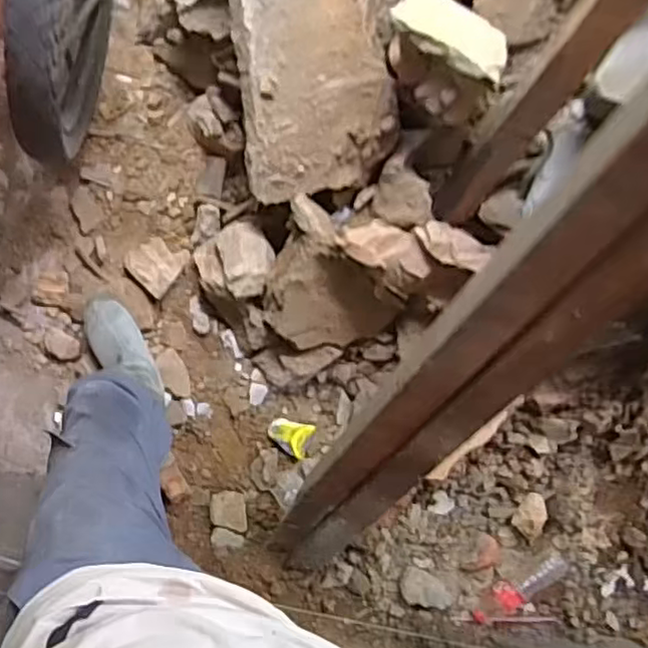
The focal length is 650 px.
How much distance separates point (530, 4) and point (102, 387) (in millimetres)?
808

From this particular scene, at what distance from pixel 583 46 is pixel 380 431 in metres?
0.550

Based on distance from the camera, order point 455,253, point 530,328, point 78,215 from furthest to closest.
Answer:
point 78,215, point 455,253, point 530,328

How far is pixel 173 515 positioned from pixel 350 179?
0.740 meters

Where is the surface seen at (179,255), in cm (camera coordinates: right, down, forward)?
(-30.4, -13.2, 132.5)

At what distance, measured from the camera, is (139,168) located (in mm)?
1320

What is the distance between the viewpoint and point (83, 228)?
129.2 centimetres

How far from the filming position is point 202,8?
119.5 cm

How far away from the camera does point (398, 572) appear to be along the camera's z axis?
1.430m

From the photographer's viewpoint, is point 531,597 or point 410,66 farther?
point 531,597

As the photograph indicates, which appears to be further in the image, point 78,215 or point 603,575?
point 603,575

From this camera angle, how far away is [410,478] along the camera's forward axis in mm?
1087

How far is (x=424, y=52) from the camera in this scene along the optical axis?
98.9 centimetres

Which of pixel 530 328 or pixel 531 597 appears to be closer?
pixel 530 328

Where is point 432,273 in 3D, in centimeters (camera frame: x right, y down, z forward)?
(16.2, -7.0, 118.2)

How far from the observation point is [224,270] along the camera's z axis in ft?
4.078

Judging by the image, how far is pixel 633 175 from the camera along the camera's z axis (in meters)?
0.703

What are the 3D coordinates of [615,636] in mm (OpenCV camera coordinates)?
(642, 726, 1569)

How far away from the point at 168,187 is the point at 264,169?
273 mm

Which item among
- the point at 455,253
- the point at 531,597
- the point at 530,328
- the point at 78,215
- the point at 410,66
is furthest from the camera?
the point at 531,597

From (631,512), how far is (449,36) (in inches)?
43.36

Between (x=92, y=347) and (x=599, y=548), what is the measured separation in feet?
3.878

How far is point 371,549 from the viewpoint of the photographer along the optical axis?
1.401 meters
